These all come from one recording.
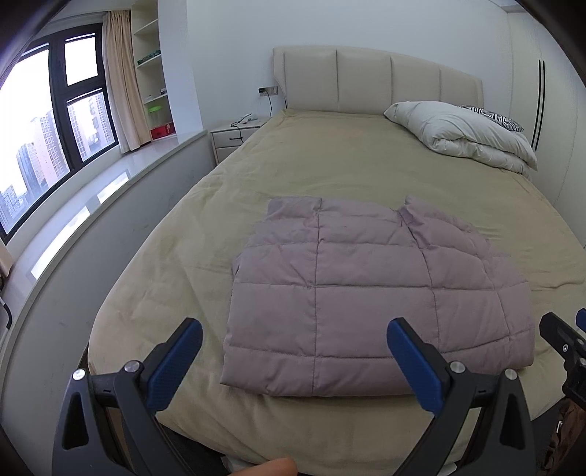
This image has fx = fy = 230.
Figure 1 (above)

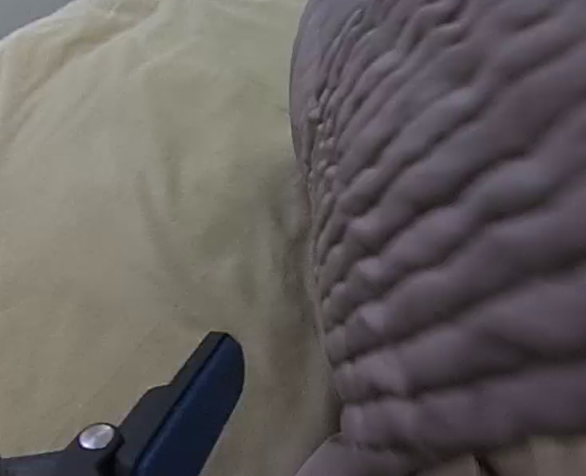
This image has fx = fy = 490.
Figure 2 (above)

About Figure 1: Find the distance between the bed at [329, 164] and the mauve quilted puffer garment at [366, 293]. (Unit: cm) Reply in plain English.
The 3D distance between the bed at [329, 164] and the mauve quilted puffer garment at [366, 293] comes to 62.9 cm.

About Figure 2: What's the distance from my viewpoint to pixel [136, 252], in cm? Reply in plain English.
Judging by eye, pixel [136, 252] is 21.8 cm from the camera.

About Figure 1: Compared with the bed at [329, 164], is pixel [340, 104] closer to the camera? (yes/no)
No

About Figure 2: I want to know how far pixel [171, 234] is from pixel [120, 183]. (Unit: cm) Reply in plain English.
A string stretched from pixel [171, 234] to pixel [120, 183] would measure 4.9 cm.

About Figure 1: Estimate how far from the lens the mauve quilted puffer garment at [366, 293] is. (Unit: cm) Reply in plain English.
Along the camera's viewing axis, the mauve quilted puffer garment at [366, 293] is 24.5 cm out.

